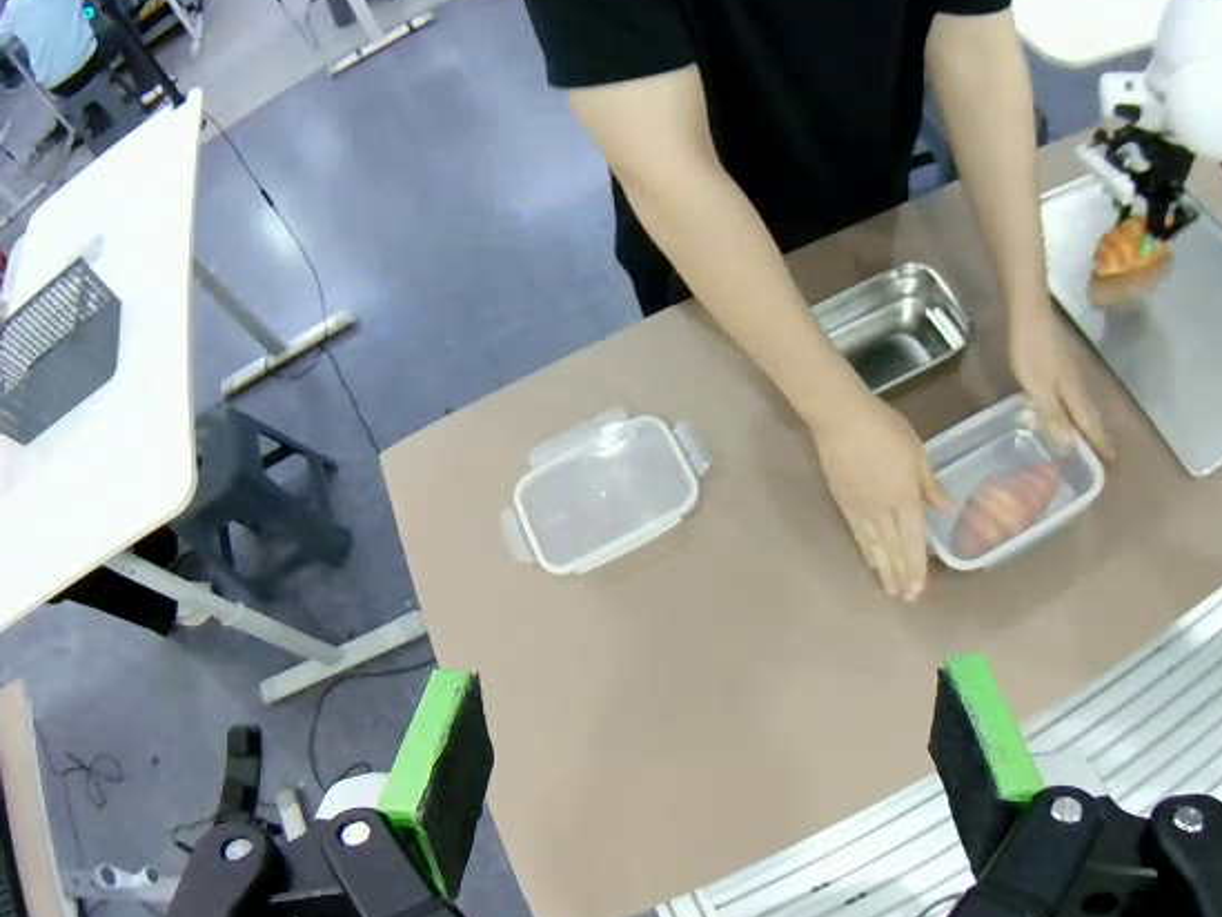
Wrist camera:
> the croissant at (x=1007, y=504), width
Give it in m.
0.061 m.
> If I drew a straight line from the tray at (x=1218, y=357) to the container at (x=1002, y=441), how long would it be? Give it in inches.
12.2 in.
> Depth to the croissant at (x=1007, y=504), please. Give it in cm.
74.1 cm.
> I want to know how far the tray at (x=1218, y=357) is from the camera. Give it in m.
0.819 m.
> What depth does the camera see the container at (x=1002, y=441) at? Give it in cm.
81.3 cm.
